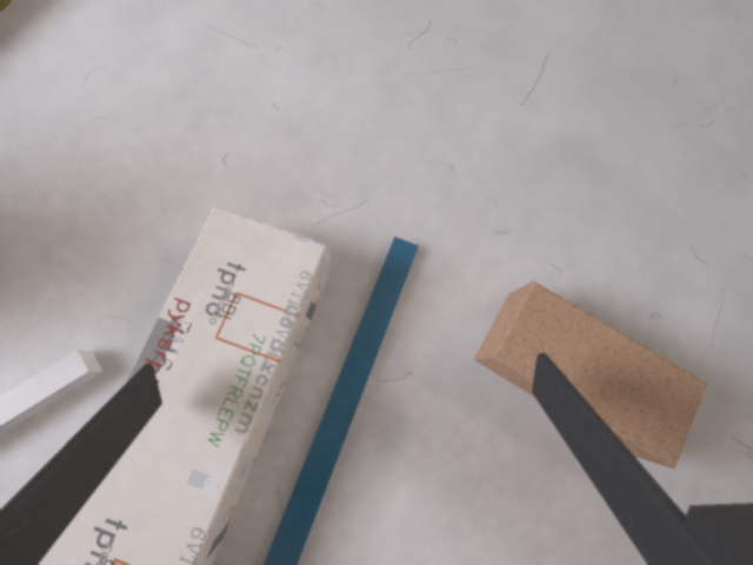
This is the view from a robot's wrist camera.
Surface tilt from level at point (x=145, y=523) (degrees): 0 deg
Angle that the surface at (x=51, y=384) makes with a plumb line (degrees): 89 deg
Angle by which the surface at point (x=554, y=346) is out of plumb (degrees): 90 deg
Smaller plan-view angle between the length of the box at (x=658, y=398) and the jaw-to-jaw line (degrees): 33 deg
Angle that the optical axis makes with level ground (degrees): 77 deg
